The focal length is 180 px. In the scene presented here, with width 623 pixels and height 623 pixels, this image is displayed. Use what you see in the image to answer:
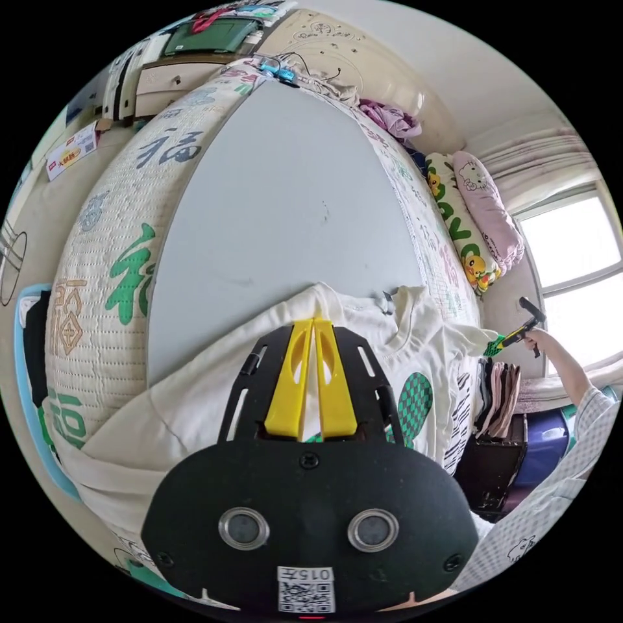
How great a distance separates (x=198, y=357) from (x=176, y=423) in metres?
0.06

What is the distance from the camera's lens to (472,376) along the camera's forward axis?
1.856 ft

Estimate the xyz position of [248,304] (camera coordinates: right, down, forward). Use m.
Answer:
(-0.060, -0.012, 0.157)

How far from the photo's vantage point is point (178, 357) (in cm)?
11.7

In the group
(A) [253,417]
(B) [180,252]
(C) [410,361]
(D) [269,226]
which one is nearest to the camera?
(A) [253,417]

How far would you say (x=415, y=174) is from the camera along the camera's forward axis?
29.55 inches

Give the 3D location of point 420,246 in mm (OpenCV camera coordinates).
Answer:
(294, -199, 434)

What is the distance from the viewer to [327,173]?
0.27 meters

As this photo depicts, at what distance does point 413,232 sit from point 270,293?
0.46 metres

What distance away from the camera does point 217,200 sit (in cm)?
15.9

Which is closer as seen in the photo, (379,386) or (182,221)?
(379,386)

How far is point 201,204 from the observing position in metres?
0.15

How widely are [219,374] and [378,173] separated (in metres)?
0.61

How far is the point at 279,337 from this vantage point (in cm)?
10.4

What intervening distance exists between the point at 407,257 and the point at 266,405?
1.320ft

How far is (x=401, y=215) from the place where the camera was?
407 millimetres

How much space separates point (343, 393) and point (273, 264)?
0.15m

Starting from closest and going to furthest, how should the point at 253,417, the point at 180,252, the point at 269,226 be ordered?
the point at 253,417 < the point at 180,252 < the point at 269,226

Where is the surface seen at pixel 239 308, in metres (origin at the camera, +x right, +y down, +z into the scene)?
(-0.067, -0.008, 0.151)

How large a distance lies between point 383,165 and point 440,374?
2.264 ft

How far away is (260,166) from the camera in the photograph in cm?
19.8

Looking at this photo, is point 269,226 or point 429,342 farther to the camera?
point 429,342
